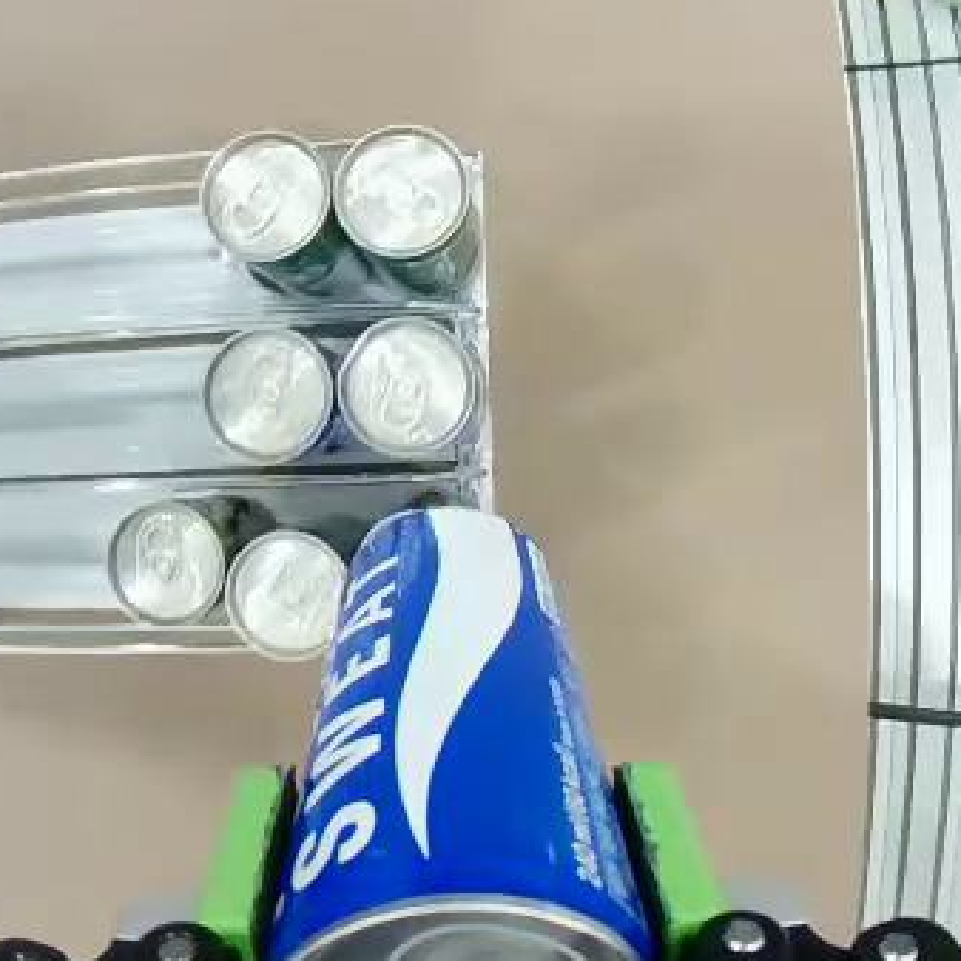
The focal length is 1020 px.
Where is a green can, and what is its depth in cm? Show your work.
Position in the image: (405, 189)
Endpoints: (336, 211), (476, 211)
Size in the image = 476 - 336 = 140 px
True size ≈ 5.3 cm
Depth = focal length · true size / size in the image = 1020 · 5.3 / 140 = 38.6 cm
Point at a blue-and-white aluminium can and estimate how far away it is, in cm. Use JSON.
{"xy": [462, 945], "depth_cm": 10.5}
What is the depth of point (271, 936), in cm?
11.3
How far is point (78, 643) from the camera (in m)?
0.534
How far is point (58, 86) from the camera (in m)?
0.517
